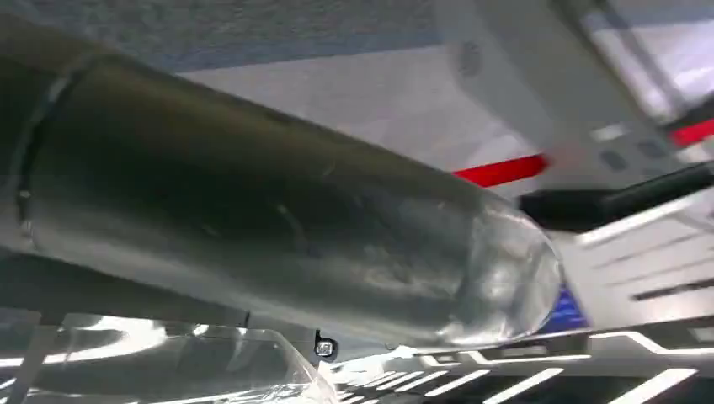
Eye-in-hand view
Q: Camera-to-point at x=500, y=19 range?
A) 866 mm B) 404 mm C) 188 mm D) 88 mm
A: A
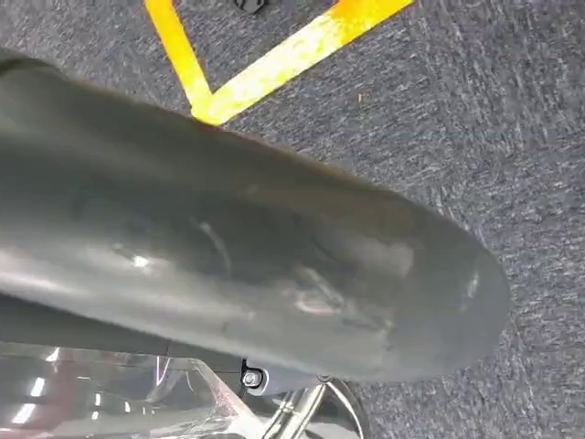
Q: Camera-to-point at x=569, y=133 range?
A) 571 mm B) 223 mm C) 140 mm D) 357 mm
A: A
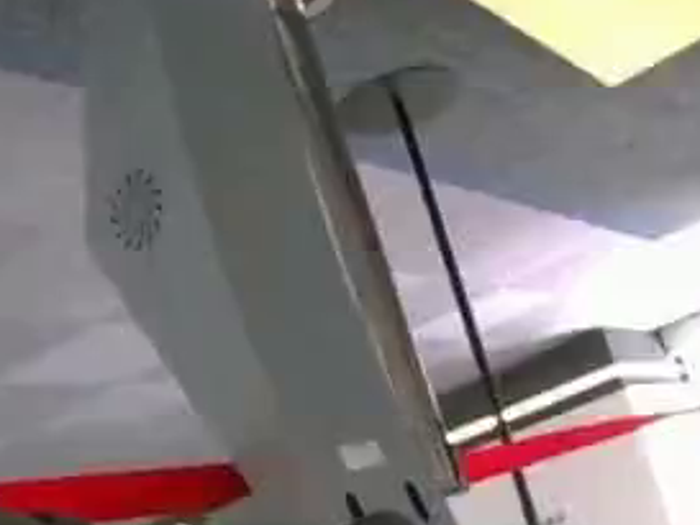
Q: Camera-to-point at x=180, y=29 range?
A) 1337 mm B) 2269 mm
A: A
